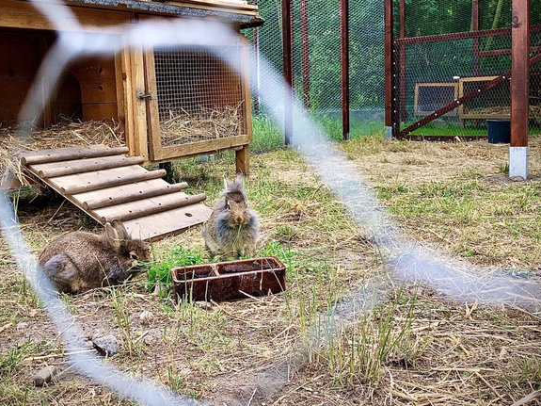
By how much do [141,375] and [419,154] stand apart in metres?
6.35

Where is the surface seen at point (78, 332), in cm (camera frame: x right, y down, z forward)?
(-79, 53, 261)

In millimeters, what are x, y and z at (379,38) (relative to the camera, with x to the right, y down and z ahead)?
(1855, -2801, 10904)

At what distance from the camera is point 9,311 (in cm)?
286

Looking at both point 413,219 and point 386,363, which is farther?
point 413,219

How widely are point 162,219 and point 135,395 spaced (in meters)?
2.46

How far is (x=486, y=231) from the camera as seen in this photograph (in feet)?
12.9

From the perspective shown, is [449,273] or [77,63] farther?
[77,63]

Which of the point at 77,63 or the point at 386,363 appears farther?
the point at 77,63

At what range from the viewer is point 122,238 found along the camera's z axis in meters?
3.18

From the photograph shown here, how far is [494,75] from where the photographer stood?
10014mm

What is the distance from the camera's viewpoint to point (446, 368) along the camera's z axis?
2.15m

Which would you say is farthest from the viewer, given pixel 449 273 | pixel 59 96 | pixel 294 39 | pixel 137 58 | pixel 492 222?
pixel 294 39

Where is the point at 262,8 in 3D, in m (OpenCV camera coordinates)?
(-0.13, -3.03, 9.91)

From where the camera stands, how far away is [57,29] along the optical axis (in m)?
4.63

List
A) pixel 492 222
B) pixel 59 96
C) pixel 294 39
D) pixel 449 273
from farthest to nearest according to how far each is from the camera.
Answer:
pixel 294 39 → pixel 59 96 → pixel 492 222 → pixel 449 273

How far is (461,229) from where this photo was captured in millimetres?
4029

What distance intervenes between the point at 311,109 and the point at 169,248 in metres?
6.05

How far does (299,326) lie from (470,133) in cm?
810

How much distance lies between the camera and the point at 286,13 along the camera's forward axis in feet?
28.3

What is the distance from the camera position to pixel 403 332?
217 centimetres

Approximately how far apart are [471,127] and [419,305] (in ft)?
27.1

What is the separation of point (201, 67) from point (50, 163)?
2.24 metres
